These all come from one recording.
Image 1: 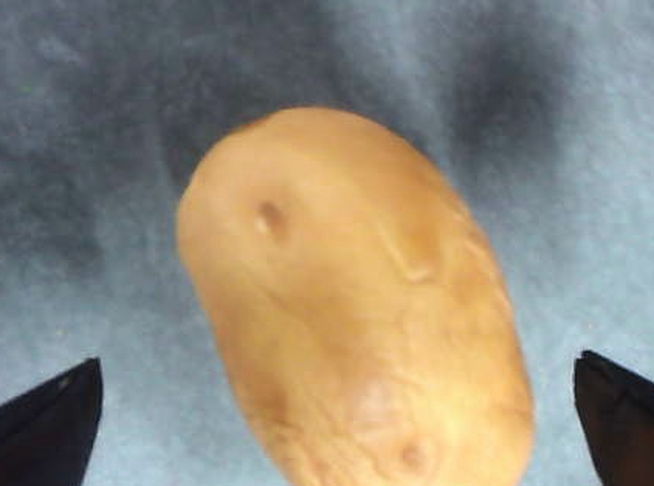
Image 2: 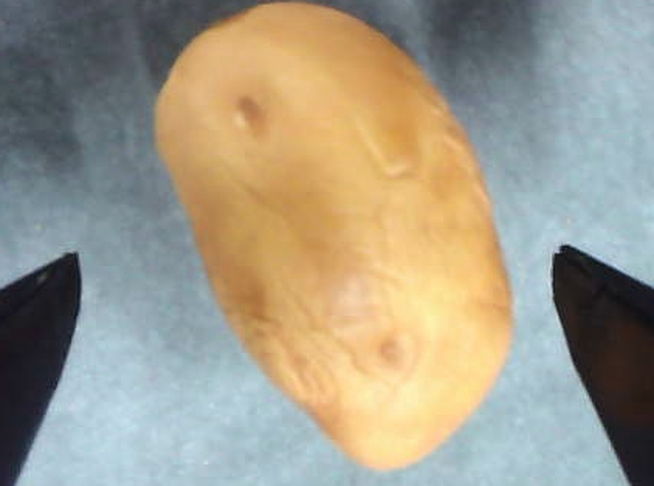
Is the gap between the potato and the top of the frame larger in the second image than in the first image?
No
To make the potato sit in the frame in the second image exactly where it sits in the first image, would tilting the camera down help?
No
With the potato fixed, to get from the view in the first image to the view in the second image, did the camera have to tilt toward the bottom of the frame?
Yes
